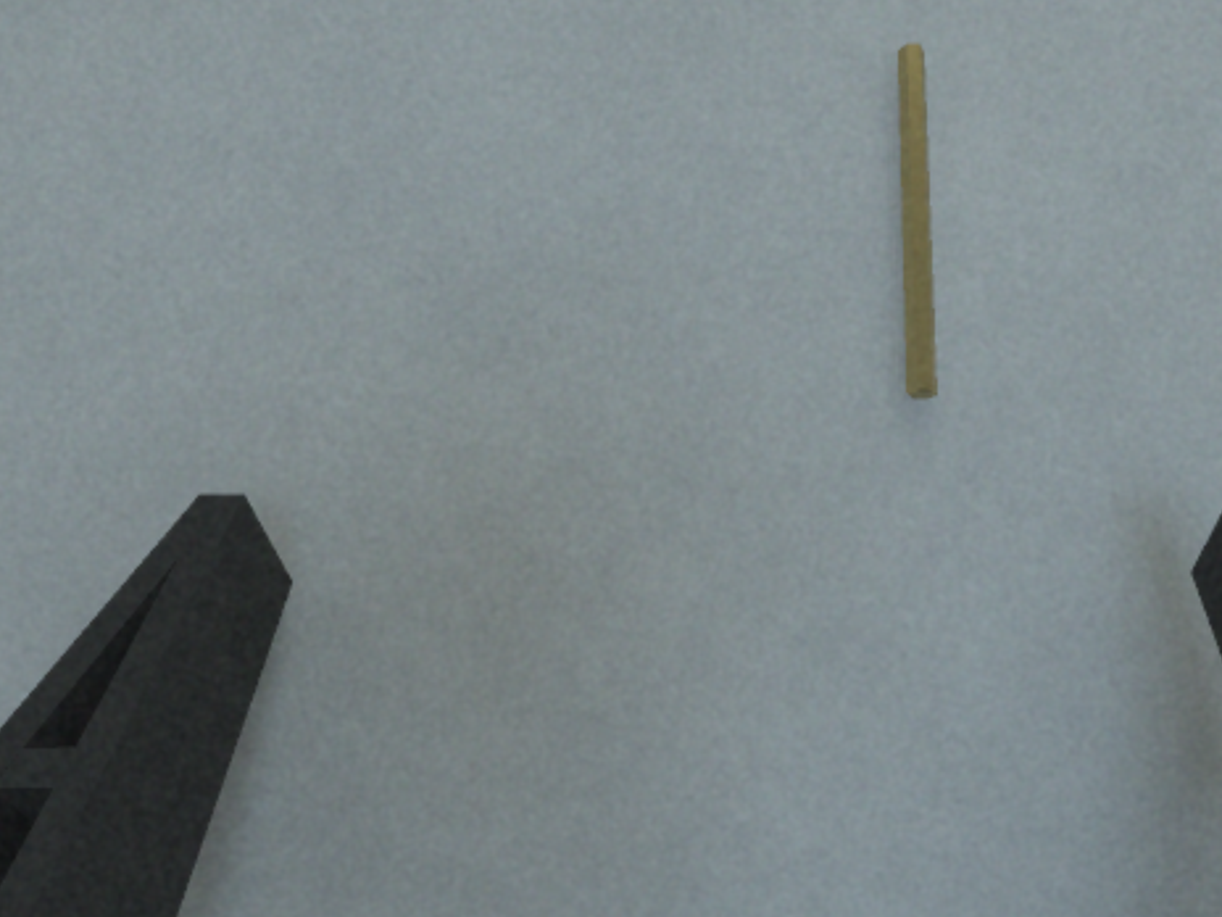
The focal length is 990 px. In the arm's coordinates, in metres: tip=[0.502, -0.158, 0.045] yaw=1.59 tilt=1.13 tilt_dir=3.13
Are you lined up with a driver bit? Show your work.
Driver bit: pixel (917, 225)
Spot straight below the gripper: (737, 555)
Gap right in the picture ≈ 0.025 m
Gap up in the picture ≈ 0.044 m
Picture right, in the arm's axes = (cos(yaw), sin(yaw)) = (cos(1.59), sin(1.59)) = (-0.019, 1.000)
Picture up, in the arm's axes = (-sin(yaw), cos(yaw)) = (-1.000, -0.019)
Move = gap right × picture right + gap up × picture up = 0.025 × (-0.019, 1.000) + 0.044 × (-1.000, -0.019) = (-0.044, 0.024) m
Goal = tip + move = (0.502, -0.158) + (-0.044, 0.024) = (0.458, -0.134) m
Length of the move = √((-0.044)² + 0.024²) = 0.050 m
Lined up (within 0.02 m)? 0.050 ≥ 0.02, so no
